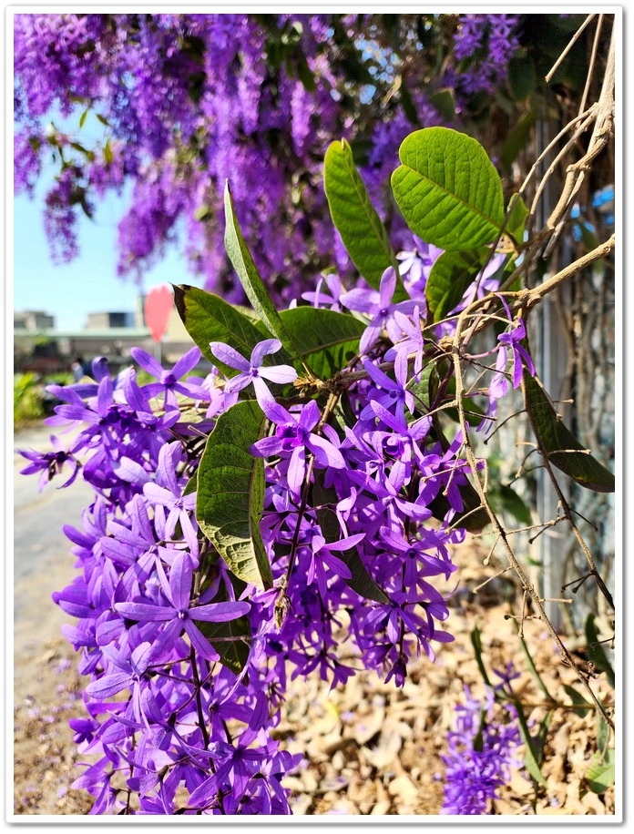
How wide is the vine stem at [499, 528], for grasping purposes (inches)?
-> 0.1 inches
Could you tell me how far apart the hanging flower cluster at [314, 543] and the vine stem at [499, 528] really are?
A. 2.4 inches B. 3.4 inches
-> A
